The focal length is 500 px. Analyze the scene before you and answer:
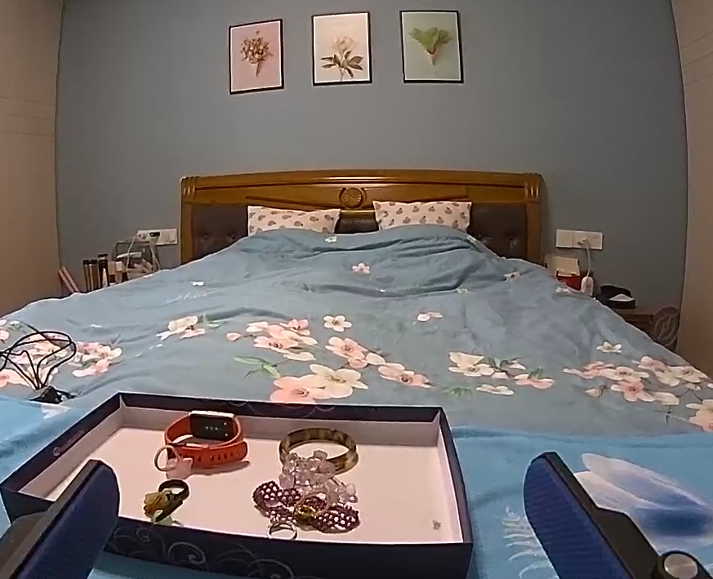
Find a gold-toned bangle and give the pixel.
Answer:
[318,445]

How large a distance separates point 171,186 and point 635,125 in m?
2.484

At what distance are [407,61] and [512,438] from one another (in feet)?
7.522

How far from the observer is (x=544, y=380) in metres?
0.806

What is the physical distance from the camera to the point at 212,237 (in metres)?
2.470

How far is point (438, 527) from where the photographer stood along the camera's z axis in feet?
0.959

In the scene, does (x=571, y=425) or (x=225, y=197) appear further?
(x=225, y=197)

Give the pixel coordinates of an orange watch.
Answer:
(205, 441)

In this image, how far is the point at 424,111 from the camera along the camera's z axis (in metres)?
2.343

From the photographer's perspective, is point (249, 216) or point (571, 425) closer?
point (571, 425)

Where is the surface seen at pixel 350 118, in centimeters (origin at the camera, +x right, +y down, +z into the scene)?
(-1.9, -84.8, 239.7)

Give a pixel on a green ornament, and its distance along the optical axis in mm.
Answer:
(163, 498), 299 mm

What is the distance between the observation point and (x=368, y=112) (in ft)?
7.810

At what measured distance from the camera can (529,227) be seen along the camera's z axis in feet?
7.445

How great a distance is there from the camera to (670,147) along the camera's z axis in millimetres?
2183

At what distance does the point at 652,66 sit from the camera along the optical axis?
212.1cm

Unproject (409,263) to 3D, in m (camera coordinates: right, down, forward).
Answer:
(0.204, -0.101, 1.920)

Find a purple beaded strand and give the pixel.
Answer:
[307, 507]

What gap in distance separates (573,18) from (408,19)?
2.836 ft

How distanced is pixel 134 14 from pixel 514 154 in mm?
2275

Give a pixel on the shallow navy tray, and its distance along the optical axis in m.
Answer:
[282,556], 0.236 m

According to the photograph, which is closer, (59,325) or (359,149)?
(59,325)
